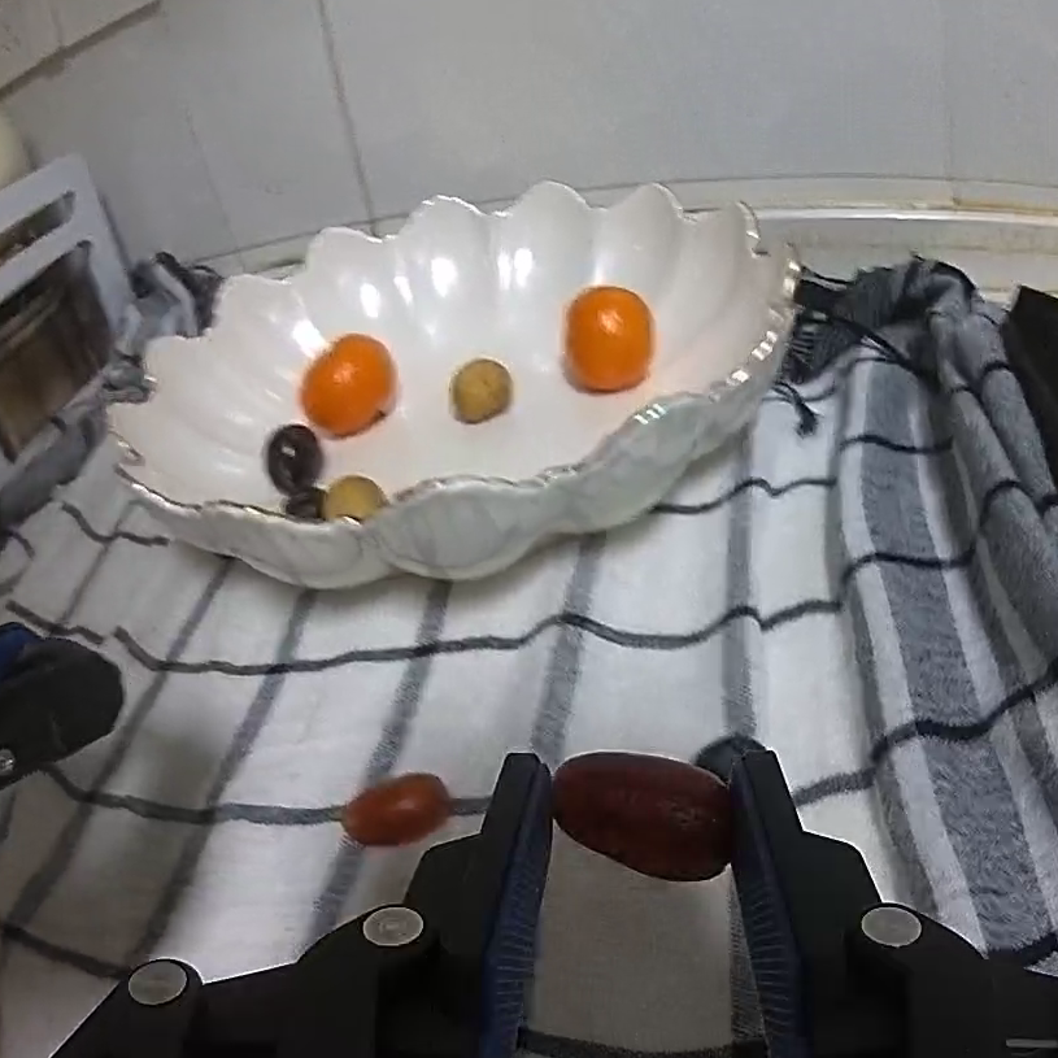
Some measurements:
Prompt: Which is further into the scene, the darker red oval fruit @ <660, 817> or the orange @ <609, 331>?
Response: the orange

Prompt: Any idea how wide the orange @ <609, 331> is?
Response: about 38 mm

